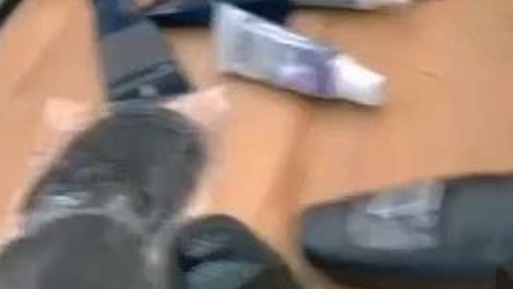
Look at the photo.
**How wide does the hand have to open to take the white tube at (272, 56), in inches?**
1.1 inches

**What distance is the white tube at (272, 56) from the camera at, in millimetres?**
About 320 millimetres from the camera.

